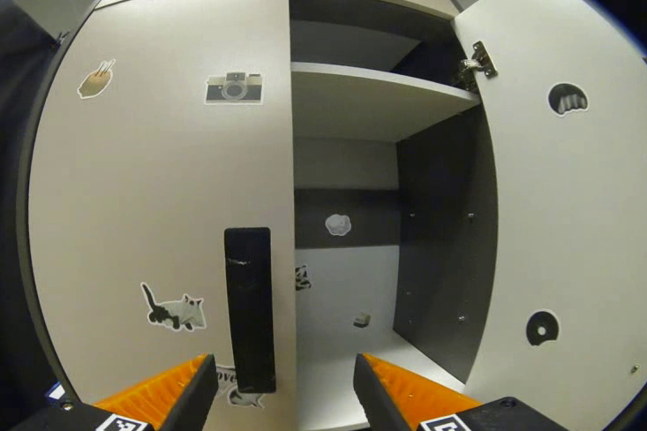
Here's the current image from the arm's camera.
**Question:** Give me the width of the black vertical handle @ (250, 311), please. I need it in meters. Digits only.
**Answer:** 0.029

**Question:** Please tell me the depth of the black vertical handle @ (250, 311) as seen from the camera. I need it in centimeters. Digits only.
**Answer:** 18.0

